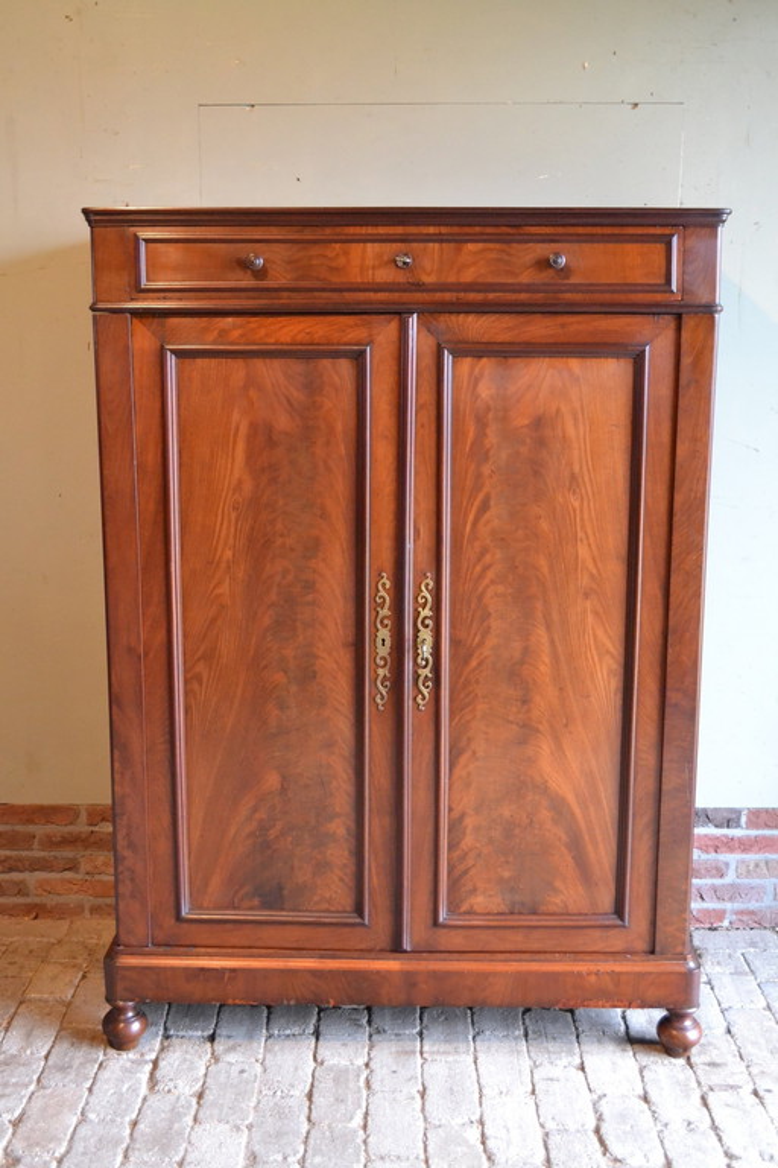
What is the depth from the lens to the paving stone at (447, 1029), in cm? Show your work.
Edge pixels: (422, 1032), (472, 1032)
True size across the line of sight: about 11.3 cm
Size in the image = 472 - 422 = 50 px
Focal length: about 1040 px
Distance = focal length * true size / size in the image = 1040 * 11.3 / 50 = 235.0 cm
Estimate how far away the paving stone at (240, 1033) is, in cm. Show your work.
Edge pixels: (240, 1006), (240, 1060)
True size across the line of sight: about 12.0 cm
Size in the image = 1060 - 1006 = 54 px
Distance = focal length * true size / size in the image = 1040 * 12.0 / 54 = 231.1 cm
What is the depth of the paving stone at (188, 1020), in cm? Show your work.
Edge pixels: (165, 1022), (216, 1022)
True size across the line of sight: about 11.7 cm
Size in the image = 216 - 165 = 51 px
Distance = focal length * true size / size in the image = 1040 * 11.7 / 51 = 238.6 cm
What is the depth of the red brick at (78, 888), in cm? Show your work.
Edge pixels: (33, 884), (113, 887)
True size across the line of sight: about 21.9 cm
Size in the image = sqrt((113 - 33)^2 + (887 - 884)^2) = 80 px
Distance = focal length * true size / size in the image = 1040 * 21.9 / 80 = 284.7 cm
